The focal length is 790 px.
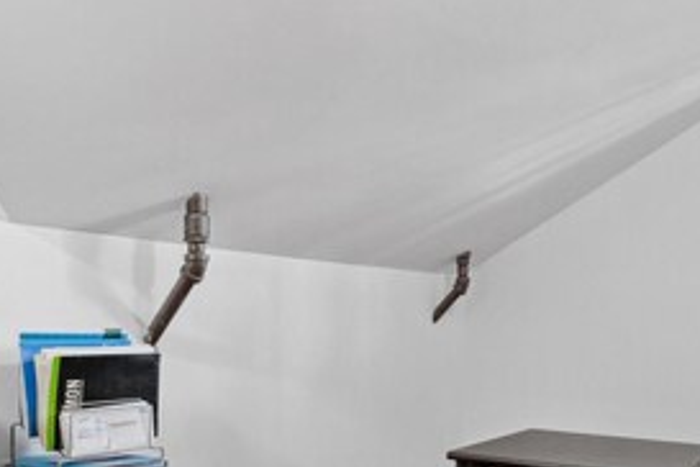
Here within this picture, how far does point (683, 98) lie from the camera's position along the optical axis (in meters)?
3.07

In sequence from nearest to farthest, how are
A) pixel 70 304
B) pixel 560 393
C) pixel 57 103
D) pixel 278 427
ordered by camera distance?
pixel 57 103 → pixel 70 304 → pixel 278 427 → pixel 560 393

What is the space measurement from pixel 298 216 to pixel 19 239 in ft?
2.85

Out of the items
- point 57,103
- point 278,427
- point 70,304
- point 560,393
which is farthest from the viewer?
point 560,393

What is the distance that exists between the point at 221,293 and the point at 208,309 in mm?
78

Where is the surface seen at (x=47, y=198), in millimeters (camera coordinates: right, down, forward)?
(-785, -79, 2278)

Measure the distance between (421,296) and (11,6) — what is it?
2.54 meters

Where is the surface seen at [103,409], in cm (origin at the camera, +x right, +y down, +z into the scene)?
(-63, 47, 216)

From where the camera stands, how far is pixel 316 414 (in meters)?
3.24

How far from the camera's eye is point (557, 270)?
386 centimetres

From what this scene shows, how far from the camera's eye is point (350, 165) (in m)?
2.59

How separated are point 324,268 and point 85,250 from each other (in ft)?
3.47

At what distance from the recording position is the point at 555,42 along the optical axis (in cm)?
231

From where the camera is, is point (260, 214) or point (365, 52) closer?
point (365, 52)

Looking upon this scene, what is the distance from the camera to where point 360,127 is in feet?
7.89

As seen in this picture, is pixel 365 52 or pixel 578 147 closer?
pixel 365 52

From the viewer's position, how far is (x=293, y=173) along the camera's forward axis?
2.52m

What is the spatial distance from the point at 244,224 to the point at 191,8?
1.06 meters

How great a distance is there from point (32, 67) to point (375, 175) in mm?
1163

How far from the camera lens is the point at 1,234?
2.31 m

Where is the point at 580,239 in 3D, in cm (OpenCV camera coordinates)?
(115, 3, 379)

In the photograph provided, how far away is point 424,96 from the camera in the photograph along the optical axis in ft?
7.76

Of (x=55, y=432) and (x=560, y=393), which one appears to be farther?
(x=560, y=393)
